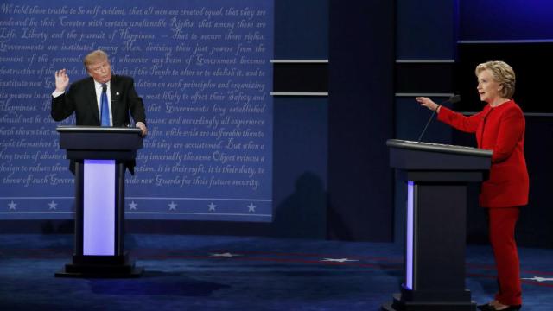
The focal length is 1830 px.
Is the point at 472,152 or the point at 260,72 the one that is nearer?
the point at 472,152

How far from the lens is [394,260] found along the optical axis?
14055 millimetres

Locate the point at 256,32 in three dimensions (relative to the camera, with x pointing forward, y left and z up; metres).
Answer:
(16.20, 0.18, 1.09)

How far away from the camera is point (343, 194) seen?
16.1 metres

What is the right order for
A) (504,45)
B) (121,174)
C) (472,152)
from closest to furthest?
(472,152)
(121,174)
(504,45)

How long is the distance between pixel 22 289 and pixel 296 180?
555 centimetres

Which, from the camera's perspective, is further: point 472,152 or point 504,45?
point 504,45

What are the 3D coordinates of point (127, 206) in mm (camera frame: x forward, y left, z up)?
(16344, 1334, -452)

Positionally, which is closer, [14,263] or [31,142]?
[14,263]

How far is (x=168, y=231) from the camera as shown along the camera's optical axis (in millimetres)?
16437

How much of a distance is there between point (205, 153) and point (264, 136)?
1.84 ft

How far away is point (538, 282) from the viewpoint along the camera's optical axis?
12172 mm

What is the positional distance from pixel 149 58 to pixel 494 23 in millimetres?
3062

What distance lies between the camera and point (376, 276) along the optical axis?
12.4 m

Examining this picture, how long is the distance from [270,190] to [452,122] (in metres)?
5.80

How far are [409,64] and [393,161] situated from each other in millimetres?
5924

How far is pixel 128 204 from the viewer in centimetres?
1634

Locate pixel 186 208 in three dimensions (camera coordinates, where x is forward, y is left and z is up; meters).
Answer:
(16.37, 0.81, -0.48)

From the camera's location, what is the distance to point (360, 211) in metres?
16.1

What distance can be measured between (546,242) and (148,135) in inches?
143

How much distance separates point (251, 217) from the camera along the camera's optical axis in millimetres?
16328

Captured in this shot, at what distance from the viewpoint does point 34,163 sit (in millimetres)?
16281

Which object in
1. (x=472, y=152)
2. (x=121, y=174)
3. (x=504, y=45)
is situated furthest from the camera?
(x=504, y=45)
